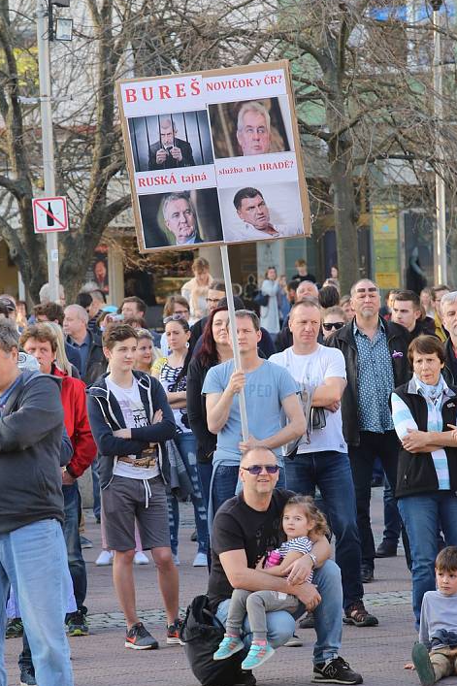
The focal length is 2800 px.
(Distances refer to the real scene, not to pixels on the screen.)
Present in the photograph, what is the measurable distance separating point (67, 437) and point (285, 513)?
1327 mm

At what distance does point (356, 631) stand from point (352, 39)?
1888 centimetres

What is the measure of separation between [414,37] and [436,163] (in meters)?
2.94

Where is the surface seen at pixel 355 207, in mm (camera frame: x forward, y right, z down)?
(37595, 1709, -1826)

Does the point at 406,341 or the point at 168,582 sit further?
the point at 406,341

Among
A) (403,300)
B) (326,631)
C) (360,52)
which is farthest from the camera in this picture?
(360,52)

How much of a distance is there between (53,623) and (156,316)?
222 ft

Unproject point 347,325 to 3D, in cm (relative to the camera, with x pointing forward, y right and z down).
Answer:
(2009, 86, -13)

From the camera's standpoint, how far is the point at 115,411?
16903 millimetres

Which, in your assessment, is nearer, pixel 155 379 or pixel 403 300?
pixel 155 379

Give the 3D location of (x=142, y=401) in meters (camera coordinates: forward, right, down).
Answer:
(17.07, -0.53, 0.36)

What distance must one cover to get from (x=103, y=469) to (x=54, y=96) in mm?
32080

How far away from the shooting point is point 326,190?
4015cm

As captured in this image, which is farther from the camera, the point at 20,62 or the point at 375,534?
the point at 20,62

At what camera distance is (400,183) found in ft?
133

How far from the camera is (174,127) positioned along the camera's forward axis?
54.9 feet

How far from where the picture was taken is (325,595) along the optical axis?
14.6 m

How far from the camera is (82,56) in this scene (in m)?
41.5

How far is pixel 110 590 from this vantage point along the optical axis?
20077 mm

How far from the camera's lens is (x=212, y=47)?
112ft

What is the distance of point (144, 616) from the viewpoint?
1817cm

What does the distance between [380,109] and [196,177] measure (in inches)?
684

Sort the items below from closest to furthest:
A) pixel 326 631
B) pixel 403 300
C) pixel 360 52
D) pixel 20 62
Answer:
pixel 326 631
pixel 403 300
pixel 360 52
pixel 20 62
